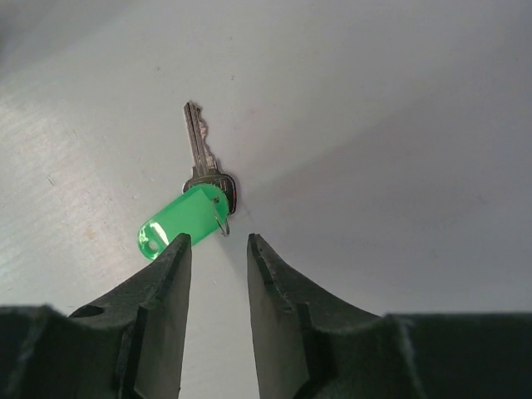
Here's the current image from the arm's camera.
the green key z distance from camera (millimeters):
165
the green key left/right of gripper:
left
